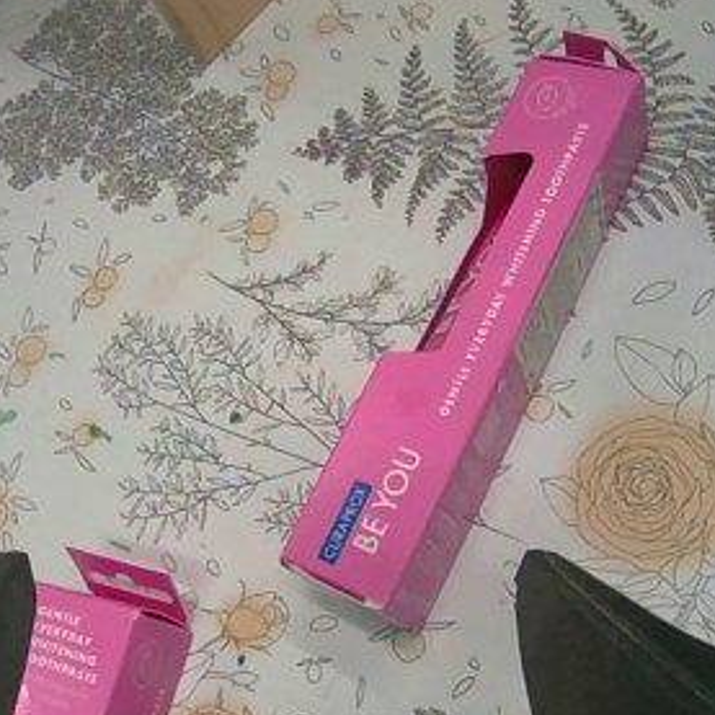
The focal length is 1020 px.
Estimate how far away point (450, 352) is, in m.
0.261
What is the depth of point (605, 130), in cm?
26.4
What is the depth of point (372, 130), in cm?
33.7
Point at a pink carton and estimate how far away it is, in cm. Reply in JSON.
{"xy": [401, 486], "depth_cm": 25.5}
